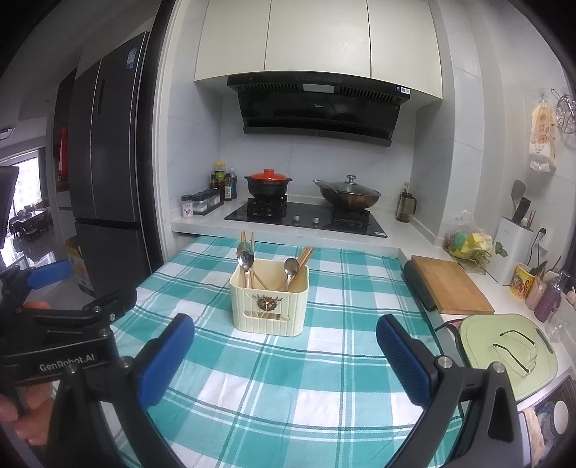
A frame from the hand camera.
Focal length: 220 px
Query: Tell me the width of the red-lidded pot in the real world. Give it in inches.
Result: 7.7
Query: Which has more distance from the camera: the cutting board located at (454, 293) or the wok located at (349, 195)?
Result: wok
